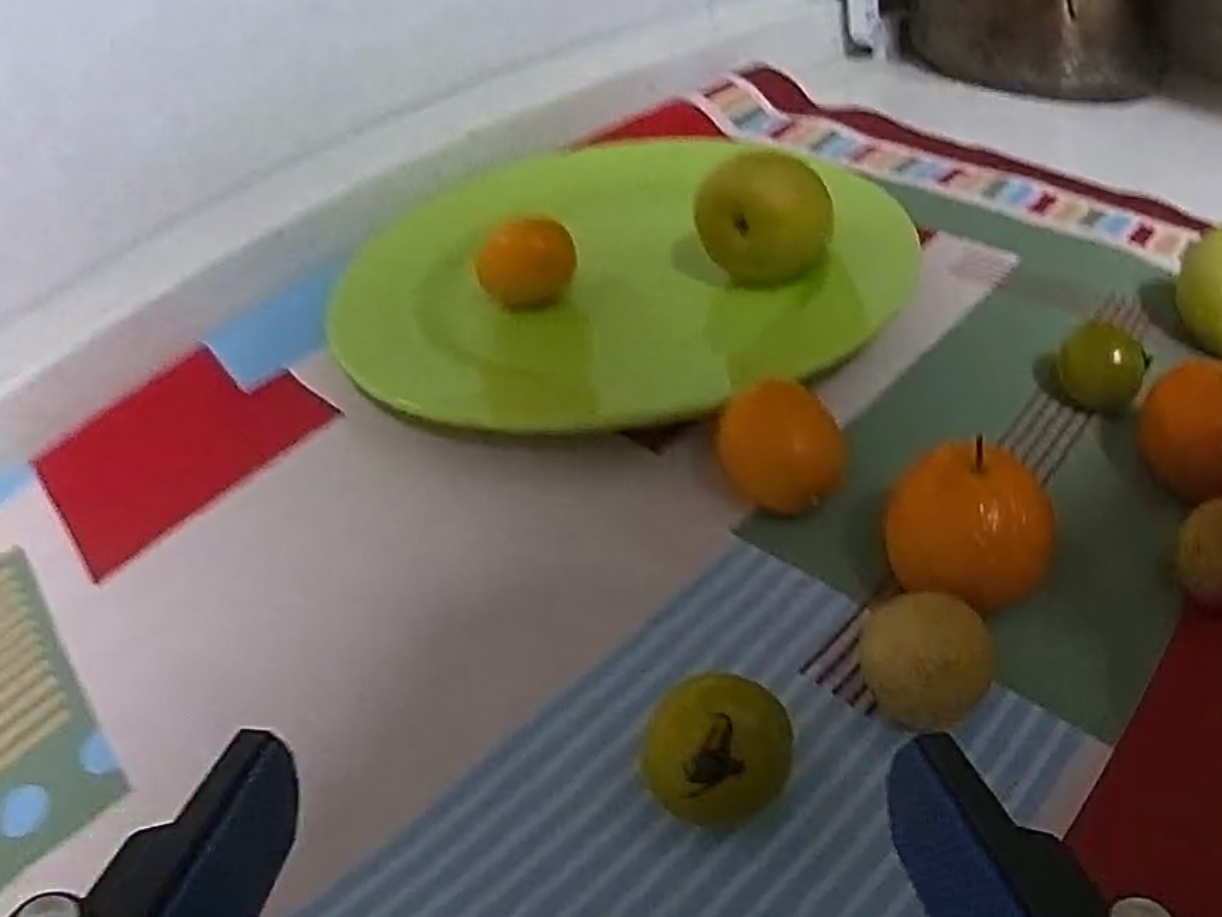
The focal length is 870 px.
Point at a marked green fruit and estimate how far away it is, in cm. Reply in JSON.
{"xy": [715, 750], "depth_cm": 14.9}
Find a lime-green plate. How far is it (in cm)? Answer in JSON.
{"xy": [653, 336], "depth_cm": 28.8}
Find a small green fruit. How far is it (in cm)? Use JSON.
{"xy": [1099, 362], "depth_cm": 22.1}
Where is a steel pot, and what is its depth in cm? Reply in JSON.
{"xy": [1044, 12], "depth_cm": 40.8}
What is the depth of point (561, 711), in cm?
19.0
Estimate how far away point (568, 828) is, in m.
0.168
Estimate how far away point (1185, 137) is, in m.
0.396
